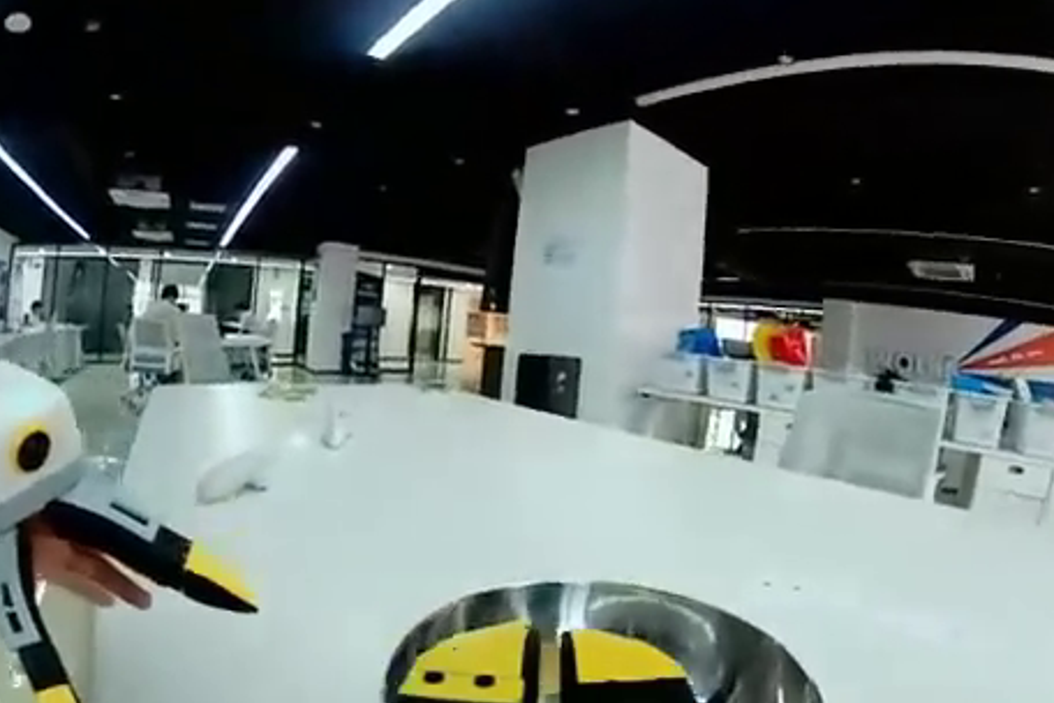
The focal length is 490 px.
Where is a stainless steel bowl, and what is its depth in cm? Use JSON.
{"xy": [745, 676], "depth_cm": 20.1}
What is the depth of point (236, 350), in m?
4.54
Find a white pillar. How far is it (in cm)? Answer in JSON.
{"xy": [611, 225], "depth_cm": 297.9}
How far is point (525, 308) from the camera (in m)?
3.51
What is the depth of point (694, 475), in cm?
93.8
